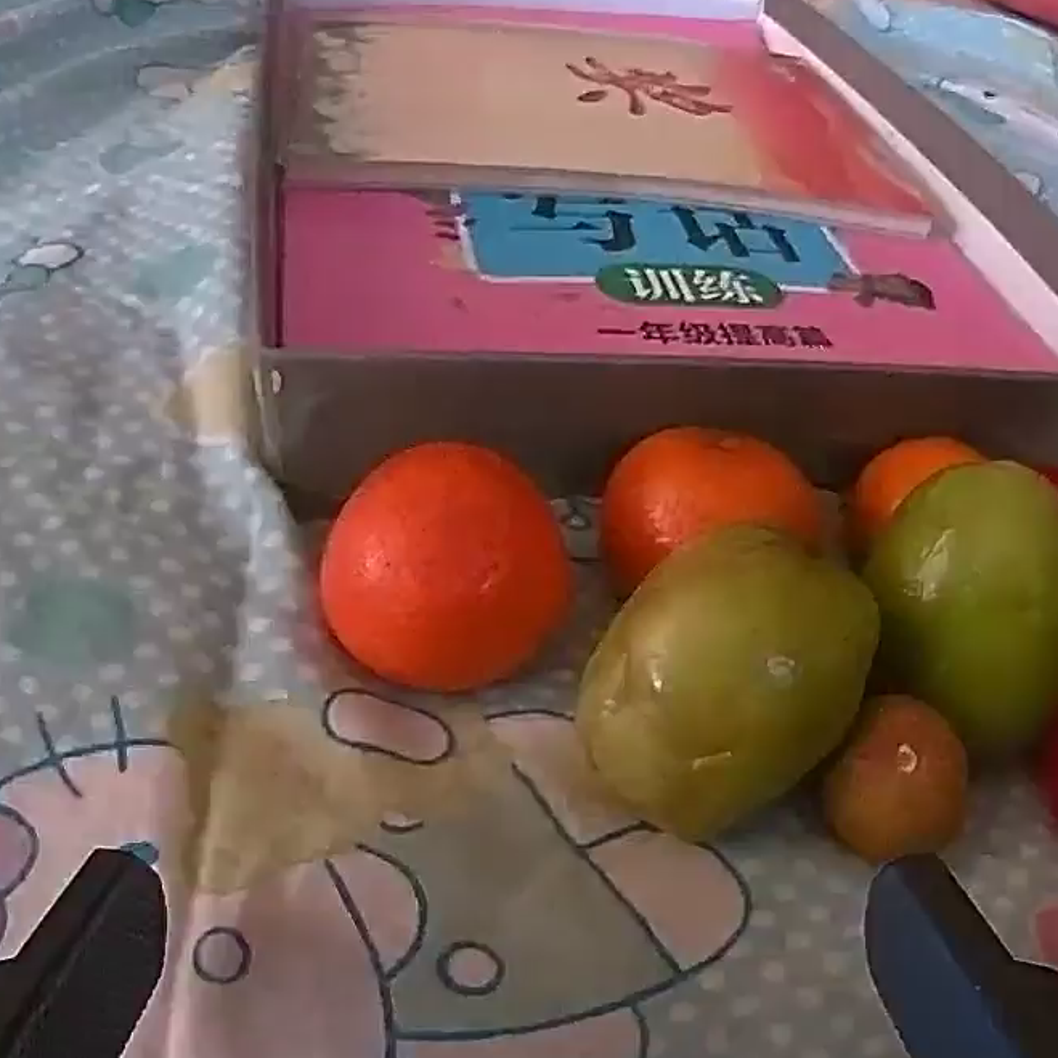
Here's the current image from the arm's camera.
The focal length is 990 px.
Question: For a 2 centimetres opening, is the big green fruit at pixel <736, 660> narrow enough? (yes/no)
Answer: No.

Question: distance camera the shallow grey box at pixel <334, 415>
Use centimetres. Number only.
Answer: 17

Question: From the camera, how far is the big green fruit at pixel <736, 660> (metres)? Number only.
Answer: 0.13

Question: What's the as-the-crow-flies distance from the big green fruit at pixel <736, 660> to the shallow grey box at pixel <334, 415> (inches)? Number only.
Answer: 3

